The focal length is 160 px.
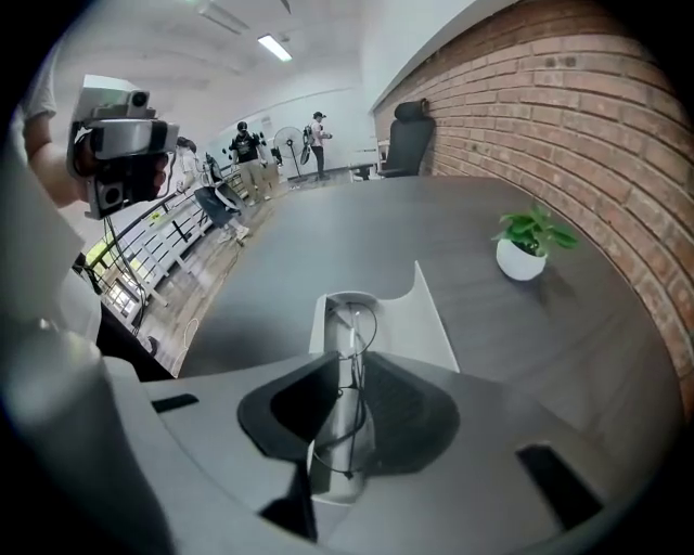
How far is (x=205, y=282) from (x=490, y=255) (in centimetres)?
231.1

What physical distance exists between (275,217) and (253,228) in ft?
8.07

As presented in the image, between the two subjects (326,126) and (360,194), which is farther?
(326,126)

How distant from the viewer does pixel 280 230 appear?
12.66 inches

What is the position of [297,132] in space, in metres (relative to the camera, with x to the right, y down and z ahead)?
(-1.408, -3.728, 3.451)

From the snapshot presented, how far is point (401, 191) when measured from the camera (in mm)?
389

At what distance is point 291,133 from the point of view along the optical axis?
11.341 feet

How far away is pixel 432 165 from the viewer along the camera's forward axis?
1052 mm

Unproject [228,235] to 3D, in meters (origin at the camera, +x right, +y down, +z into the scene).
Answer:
(-2.032, -0.606, 2.308)

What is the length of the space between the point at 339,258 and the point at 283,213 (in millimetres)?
268

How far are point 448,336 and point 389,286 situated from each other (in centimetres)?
7.8

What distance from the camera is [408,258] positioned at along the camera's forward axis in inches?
8.08

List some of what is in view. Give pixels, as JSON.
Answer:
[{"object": "grip point", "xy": [349, 370]}]

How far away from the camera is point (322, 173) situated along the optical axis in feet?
13.19

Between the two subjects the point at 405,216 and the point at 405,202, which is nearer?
the point at 405,216

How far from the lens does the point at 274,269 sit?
23.2 cm

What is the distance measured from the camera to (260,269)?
237 millimetres

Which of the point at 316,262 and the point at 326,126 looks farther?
the point at 326,126
